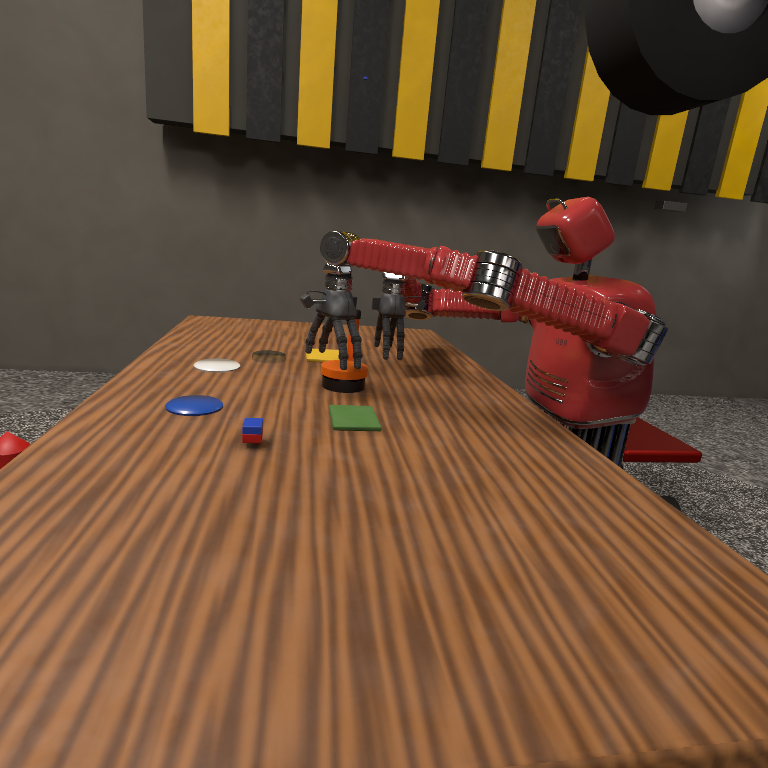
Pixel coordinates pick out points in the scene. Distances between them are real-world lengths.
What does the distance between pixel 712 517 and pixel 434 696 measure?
2728 mm

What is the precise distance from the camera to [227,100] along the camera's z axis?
3.262 metres

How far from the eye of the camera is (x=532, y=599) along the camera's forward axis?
51.8 cm

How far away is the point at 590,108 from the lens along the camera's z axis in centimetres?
365.6

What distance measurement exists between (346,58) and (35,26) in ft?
6.571

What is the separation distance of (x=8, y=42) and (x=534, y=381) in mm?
4038

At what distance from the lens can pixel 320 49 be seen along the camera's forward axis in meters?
3.267

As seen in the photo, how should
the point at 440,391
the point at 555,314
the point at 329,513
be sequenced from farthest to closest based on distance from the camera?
the point at 440,391, the point at 555,314, the point at 329,513

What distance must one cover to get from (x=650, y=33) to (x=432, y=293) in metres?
0.866

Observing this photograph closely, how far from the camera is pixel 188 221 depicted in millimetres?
3736

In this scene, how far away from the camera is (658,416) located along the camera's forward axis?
415.4cm

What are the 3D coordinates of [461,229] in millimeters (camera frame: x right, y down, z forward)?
(626, -1247, 4089)

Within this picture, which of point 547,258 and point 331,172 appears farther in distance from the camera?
point 547,258

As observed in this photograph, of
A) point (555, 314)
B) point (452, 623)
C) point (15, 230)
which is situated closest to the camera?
point (452, 623)

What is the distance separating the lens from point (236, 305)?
396.5 centimetres

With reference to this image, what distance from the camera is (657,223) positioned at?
4355 mm

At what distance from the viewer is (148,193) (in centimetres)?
364.0

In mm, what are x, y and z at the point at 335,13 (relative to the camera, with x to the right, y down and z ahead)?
(-309, -2358, 3223)

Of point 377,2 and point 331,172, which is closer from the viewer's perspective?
point 377,2

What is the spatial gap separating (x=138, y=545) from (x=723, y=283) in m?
5.404

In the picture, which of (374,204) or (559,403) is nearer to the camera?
(559,403)

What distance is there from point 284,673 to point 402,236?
389.1 centimetres

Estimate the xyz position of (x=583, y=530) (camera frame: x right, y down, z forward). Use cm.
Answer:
(25.9, 19.0, 65.8)
